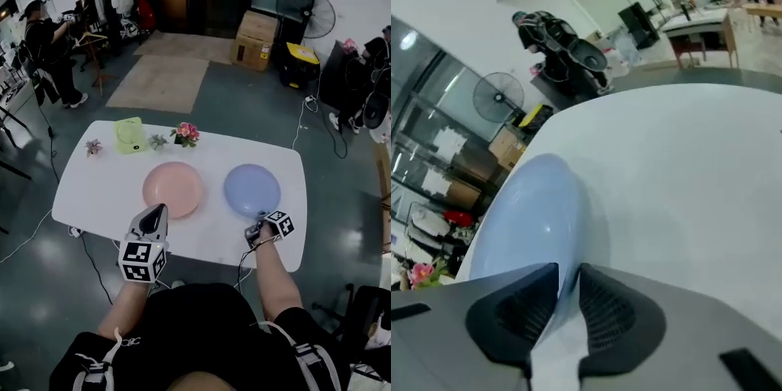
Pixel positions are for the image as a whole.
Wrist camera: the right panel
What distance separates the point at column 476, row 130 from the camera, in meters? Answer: 2.383
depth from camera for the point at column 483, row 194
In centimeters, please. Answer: 299.0
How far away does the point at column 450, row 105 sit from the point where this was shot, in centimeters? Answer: 190.2
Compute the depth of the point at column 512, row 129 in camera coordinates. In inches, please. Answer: 100.6
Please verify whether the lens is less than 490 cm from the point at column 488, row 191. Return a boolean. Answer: True
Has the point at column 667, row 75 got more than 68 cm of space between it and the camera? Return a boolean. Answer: True
